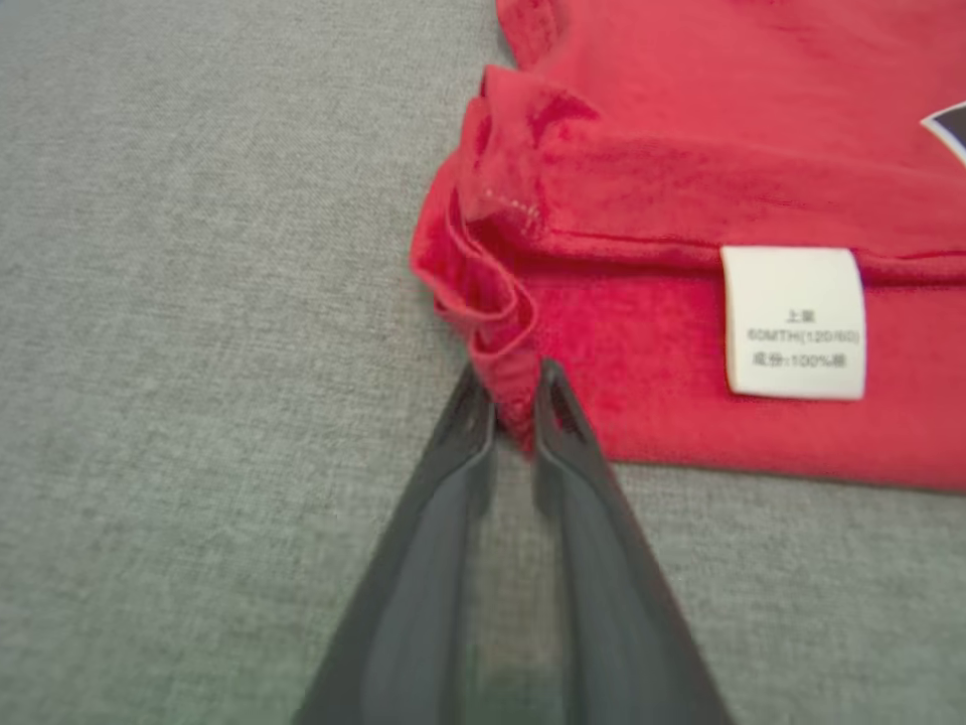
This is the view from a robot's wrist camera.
Operator: position of the care label wrt camera, x right, y down, z forward, units centimetres?
Robot: (5.9, -0.9, 9.7)
